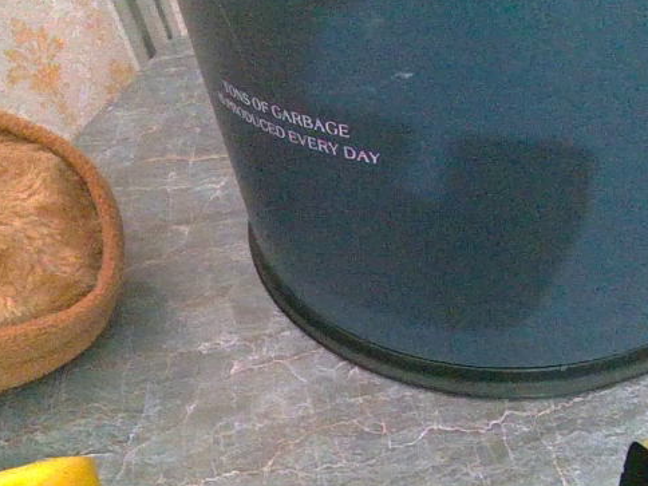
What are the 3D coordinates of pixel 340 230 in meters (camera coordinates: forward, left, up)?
(0.159, -0.005, 0.003)

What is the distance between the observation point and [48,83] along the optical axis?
38.5 cm

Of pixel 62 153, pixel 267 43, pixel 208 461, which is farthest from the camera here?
pixel 62 153

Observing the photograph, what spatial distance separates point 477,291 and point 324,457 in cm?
7.8

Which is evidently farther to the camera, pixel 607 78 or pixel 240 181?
pixel 240 181

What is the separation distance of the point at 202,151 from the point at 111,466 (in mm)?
199

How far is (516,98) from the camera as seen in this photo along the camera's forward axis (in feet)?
0.36

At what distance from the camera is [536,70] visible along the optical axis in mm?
105

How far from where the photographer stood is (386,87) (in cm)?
11.8

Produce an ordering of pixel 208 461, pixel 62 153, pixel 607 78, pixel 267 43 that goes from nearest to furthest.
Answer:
1. pixel 607 78
2. pixel 267 43
3. pixel 208 461
4. pixel 62 153

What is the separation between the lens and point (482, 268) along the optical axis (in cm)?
14.5

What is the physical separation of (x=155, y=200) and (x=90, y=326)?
0.375ft

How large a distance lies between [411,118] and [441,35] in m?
0.02

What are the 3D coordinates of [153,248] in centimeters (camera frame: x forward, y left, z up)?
(27.1, 8.6, -0.3)

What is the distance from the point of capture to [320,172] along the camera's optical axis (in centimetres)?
14.7

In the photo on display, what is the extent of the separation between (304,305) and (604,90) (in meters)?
0.13

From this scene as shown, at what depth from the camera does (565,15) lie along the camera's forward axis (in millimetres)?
97

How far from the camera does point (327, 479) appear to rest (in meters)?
0.17

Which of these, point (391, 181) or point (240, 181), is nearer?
point (391, 181)

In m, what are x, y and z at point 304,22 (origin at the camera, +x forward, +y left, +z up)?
(0.117, 0.004, 0.048)

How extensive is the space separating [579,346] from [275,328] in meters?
0.12

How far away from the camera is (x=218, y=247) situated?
264 millimetres

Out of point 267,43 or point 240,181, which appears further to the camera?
point 240,181
